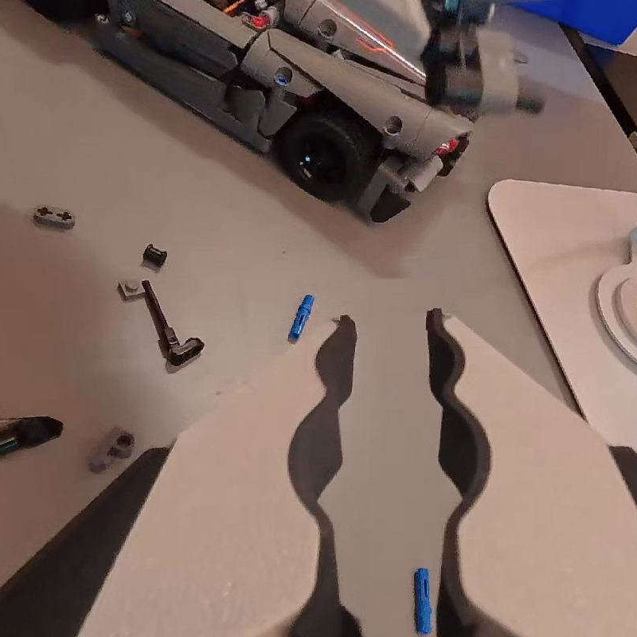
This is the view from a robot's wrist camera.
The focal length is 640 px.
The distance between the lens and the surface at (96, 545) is 0.079 metres.
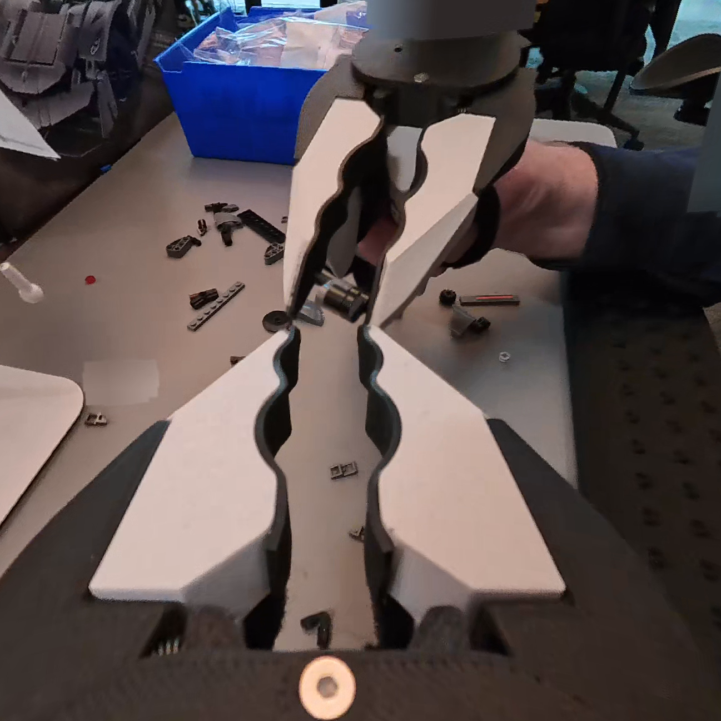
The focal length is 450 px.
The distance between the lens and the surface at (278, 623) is 0.218 metres.
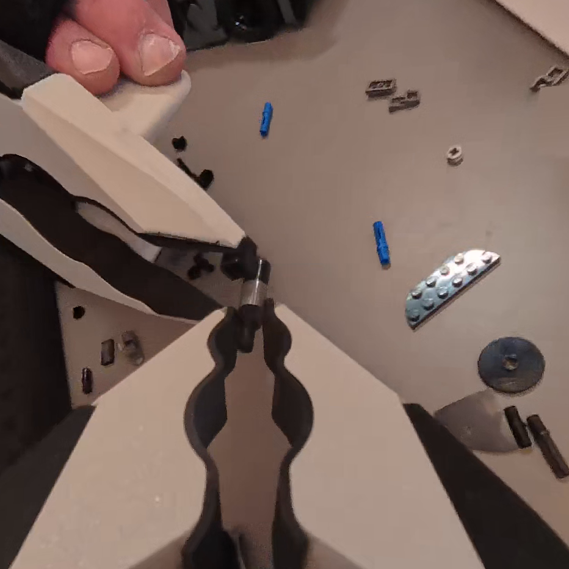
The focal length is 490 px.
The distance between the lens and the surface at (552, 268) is 0.222 metres.
